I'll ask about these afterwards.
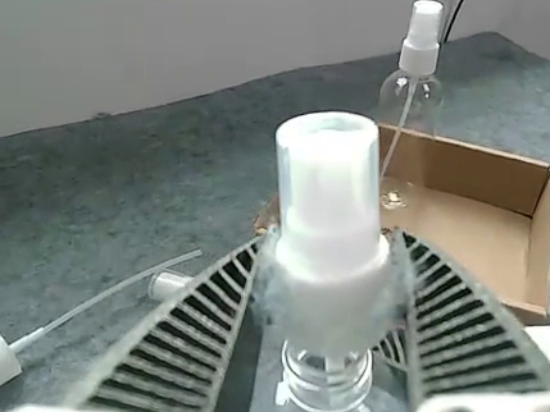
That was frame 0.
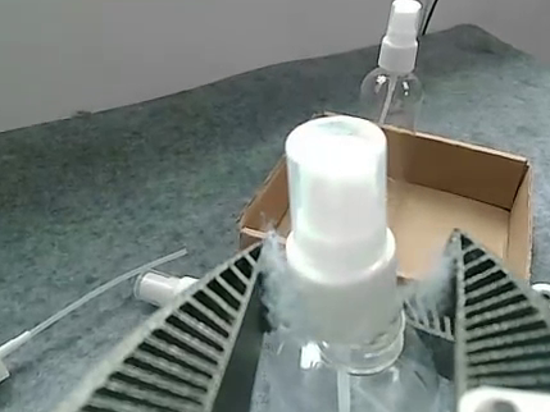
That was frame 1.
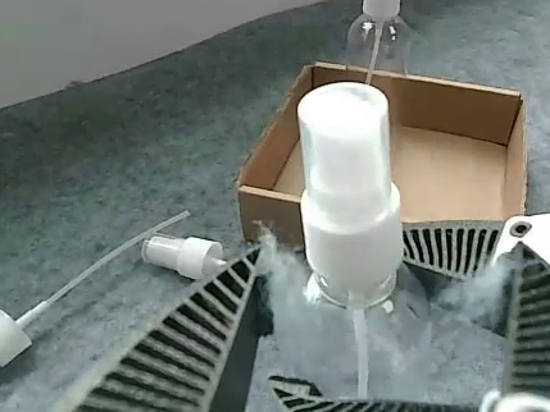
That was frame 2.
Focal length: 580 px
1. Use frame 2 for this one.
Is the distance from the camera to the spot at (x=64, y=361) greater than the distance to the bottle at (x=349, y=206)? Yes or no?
yes
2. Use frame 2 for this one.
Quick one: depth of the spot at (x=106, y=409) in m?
0.088
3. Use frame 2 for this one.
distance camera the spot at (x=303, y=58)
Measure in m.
0.574
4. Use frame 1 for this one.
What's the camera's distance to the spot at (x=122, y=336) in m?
0.319
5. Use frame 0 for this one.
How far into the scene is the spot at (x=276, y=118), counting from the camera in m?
0.527
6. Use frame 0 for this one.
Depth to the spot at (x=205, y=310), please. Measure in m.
0.114
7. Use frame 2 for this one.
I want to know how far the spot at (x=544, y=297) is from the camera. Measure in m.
0.099
